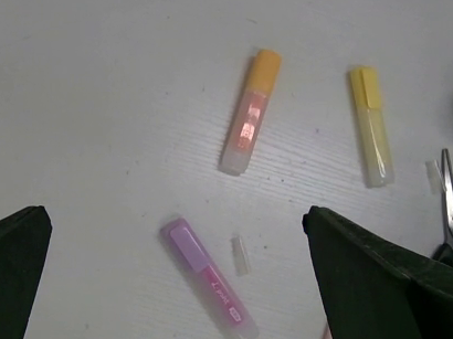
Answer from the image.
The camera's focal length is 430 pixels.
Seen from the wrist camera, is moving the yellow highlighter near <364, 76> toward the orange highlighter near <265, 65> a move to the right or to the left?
Left.
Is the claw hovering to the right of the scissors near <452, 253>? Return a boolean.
False
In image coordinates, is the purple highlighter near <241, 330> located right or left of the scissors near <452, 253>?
Left.
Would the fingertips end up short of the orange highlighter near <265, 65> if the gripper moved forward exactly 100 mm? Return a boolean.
True
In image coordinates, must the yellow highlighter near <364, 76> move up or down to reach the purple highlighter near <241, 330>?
Down.
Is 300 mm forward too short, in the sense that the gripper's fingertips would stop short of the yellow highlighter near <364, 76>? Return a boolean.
False
